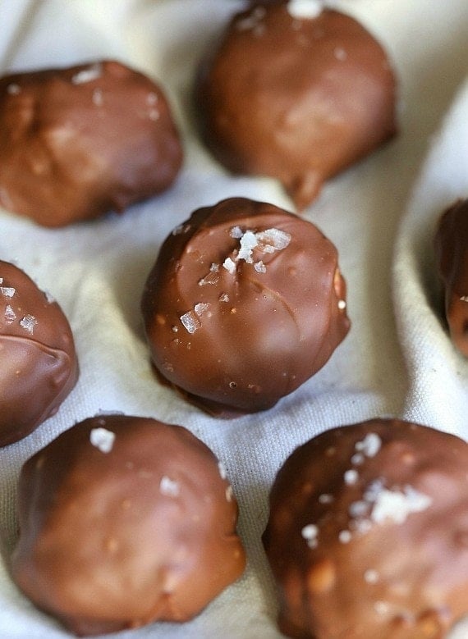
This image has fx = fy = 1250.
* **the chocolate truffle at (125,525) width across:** 3.4 cm
